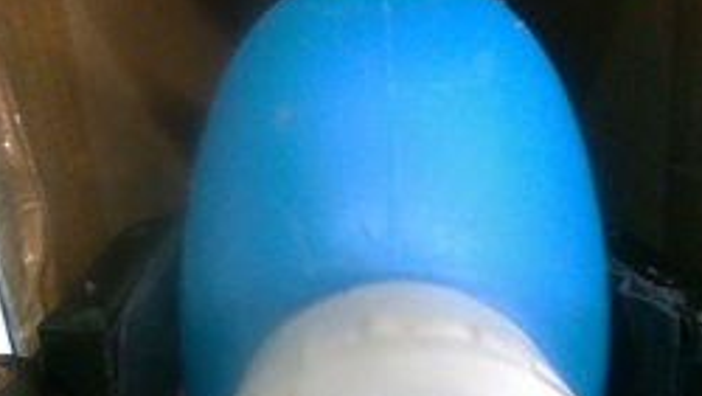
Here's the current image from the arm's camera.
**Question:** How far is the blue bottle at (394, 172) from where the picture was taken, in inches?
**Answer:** ~3.0 inches

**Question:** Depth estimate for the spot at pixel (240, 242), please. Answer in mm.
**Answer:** ~79 millimeters

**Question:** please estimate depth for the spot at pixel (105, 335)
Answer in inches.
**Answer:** ~2.6 inches

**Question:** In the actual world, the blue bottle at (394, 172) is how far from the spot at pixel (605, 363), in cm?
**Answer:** ~3.8 centimeters

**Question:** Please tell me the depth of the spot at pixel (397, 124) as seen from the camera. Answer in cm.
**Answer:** ~7.8 centimeters

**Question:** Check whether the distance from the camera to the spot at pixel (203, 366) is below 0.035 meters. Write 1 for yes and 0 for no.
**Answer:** 0

